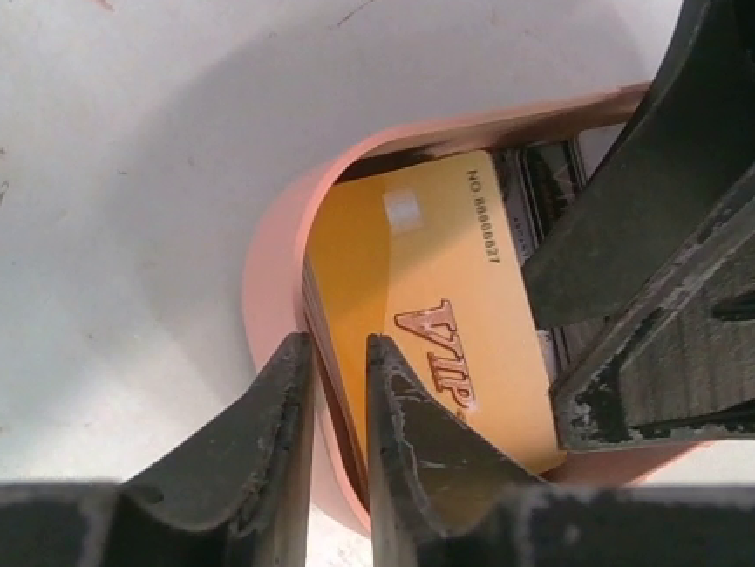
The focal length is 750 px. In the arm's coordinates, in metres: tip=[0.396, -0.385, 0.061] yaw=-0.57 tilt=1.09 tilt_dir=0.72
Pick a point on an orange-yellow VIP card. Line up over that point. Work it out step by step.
Orange-yellow VIP card: pixel (412, 264)
Going straight down, the gripper lands at: (257, 352)
Gap right in the picture ≈ 0.031 m
Gap up in the picture ≈ 0.021 m
Picture right, in the arm's axes = (cos(yaw), sin(yaw)) = (cos(-0.57), sin(-0.57)) = (0.842, -0.540)
Picture up, in the arm's axes = (-sin(yaw), cos(yaw)) = (0.540, 0.842)
Move = gap right * picture right + gap up * picture up = 0.031 * (0.842, -0.540) + 0.021 * (0.540, 0.842) = (0.037, 0.001) m
New position = tip + move = (0.396, -0.385) + (0.037, 0.001) = (0.433, -0.384) m
Distance to move = sqrt(0.037^2 + 0.001^2) = 0.037 m
Already lined up (within 0.02 m)? 0.037 >= 0.02, so no
